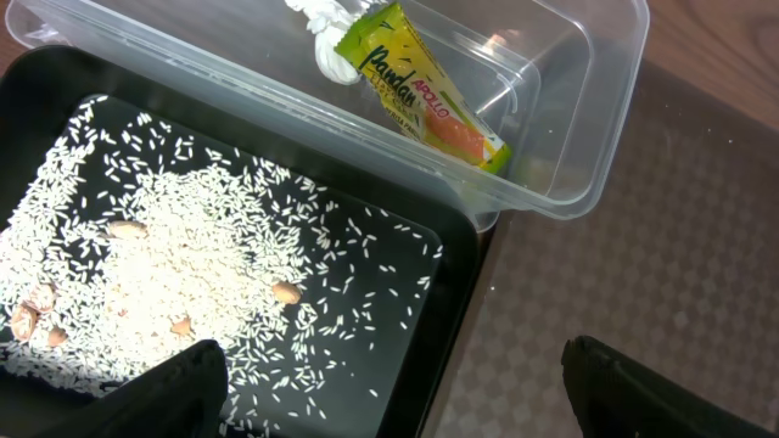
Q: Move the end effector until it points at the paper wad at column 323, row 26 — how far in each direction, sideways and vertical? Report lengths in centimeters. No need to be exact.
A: 4 centimeters to the left and 7 centimeters up, roughly.
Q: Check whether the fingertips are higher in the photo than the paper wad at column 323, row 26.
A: No.
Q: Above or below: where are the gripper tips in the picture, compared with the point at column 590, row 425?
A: In the picture, the gripper tips are above the point at column 590, row 425.
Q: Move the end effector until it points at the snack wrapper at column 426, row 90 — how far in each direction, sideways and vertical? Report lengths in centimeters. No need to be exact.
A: 2 centimeters to the right and 3 centimeters up, roughly.
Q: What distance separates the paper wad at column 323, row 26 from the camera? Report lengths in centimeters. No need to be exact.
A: 25 centimeters, roughly.
